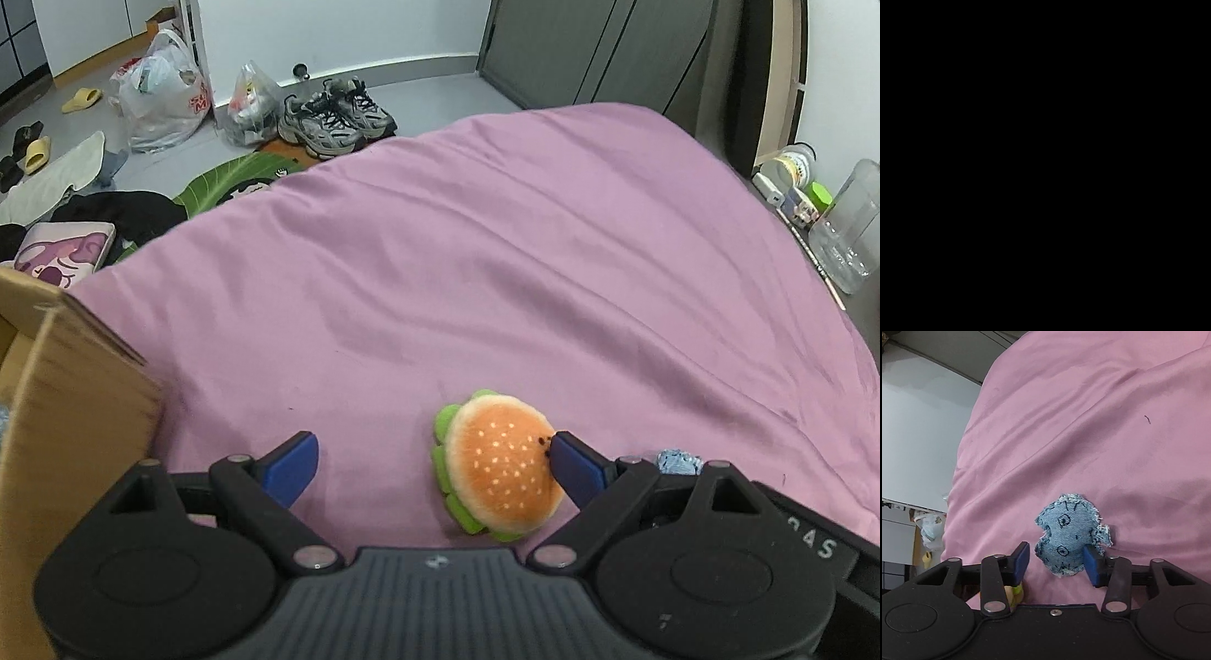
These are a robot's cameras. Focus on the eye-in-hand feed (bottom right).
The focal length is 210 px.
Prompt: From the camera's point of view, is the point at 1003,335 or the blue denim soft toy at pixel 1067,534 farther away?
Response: The point at 1003,335

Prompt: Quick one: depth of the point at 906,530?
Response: 187.8 centimetres

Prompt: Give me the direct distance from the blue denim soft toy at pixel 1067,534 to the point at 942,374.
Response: 139.5 centimetres

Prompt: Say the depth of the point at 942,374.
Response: 104.2 centimetres

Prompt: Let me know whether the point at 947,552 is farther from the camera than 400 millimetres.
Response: No

